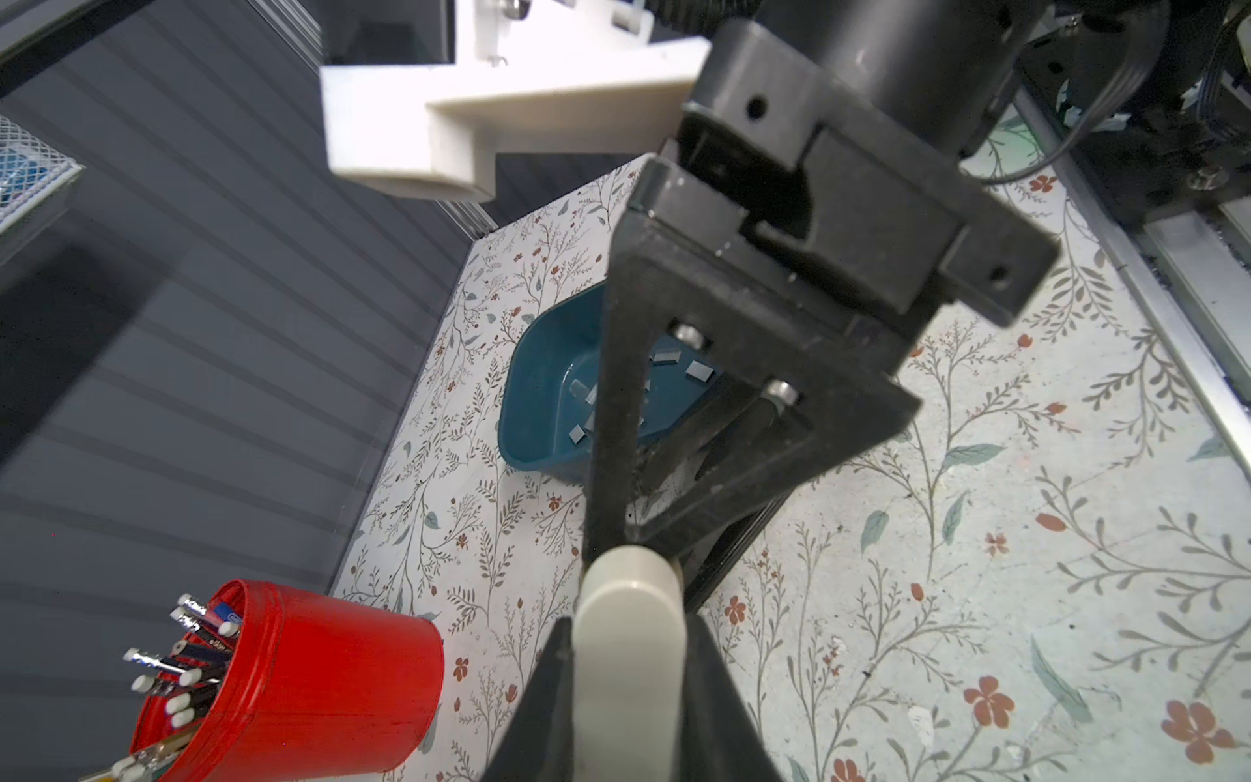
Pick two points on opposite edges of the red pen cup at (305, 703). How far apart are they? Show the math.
True span ~ 15.0 cm
Edge pixels: (222, 683), (425, 732)
Span in the image = sqrt((425 - 222)**2 + (732 - 683)**2) = 209 px
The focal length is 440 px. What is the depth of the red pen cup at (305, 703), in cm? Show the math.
Distance from the camera = focal length * true span / span in the image = 440 * 15.0 / 209 = 31.6 cm
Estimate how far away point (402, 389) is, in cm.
67.1
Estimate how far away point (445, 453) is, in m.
0.519
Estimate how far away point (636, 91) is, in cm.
8.7
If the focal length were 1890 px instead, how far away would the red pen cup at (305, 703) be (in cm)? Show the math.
Distance from the camera = focal length * true span / span in the image = 1890 * 15.0 / 209 = 135.6 cm
